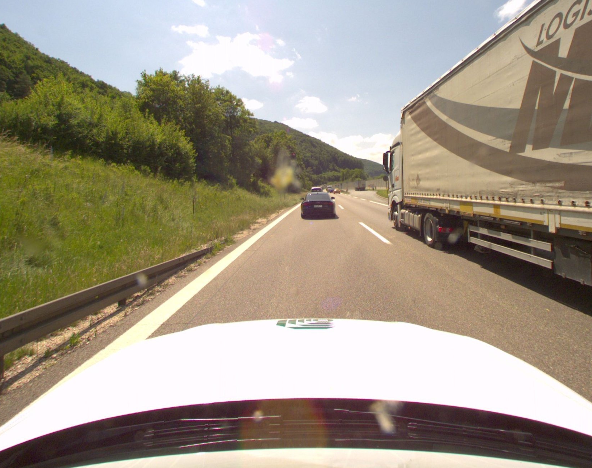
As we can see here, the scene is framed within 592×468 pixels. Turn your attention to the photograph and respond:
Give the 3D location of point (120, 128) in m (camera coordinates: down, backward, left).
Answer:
(-7.53, -24.57, 12.72)

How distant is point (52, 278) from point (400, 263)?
20.4 feet

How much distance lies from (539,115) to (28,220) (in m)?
10.5

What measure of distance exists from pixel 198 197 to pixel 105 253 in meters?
14.0

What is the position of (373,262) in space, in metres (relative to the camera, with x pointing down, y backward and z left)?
(0.56, -7.37, -1.62)

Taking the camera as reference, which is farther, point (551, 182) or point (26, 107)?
point (26, 107)

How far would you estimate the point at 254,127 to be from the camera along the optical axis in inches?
1969

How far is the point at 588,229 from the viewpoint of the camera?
3.93 meters

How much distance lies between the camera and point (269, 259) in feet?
26.1

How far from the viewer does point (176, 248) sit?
938 centimetres

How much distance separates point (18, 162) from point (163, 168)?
15.1 m

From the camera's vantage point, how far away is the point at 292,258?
799cm

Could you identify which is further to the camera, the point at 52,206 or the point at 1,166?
the point at 1,166

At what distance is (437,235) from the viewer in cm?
877

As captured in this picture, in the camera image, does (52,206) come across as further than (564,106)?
Yes

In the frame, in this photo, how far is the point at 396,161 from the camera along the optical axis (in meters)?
12.3

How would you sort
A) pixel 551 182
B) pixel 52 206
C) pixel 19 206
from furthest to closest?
pixel 52 206, pixel 19 206, pixel 551 182

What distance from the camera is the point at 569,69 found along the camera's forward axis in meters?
3.85

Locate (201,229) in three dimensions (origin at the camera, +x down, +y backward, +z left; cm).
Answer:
(-21, -1398, 375)

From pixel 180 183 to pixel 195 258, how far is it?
62.9ft

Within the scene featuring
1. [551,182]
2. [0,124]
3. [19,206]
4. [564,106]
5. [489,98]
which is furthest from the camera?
[0,124]

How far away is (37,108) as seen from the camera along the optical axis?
20465 millimetres

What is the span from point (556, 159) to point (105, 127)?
1040 inches
